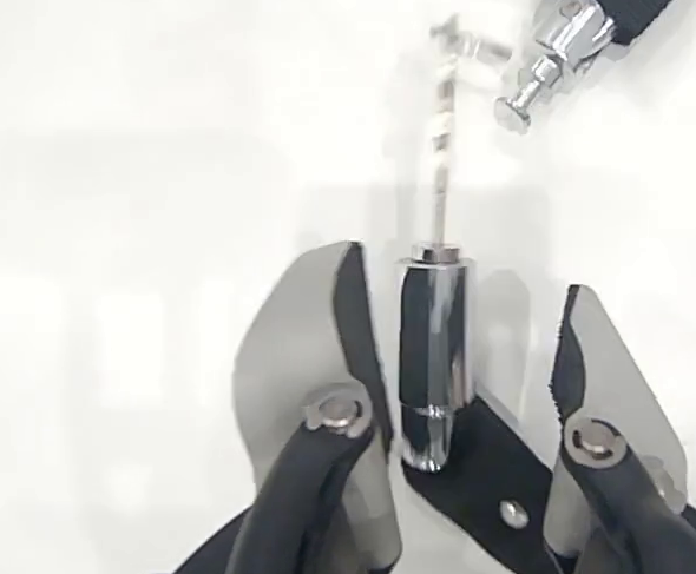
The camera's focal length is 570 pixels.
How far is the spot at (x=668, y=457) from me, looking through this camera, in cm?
7.9 cm from the camera.
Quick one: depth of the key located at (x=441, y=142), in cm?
Roughly 14.8 cm from the viewpoint.
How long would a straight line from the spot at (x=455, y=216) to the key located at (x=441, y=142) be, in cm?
About 2.0 cm, straight-line.
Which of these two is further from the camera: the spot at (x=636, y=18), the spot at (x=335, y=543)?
My answer is the spot at (x=636, y=18).
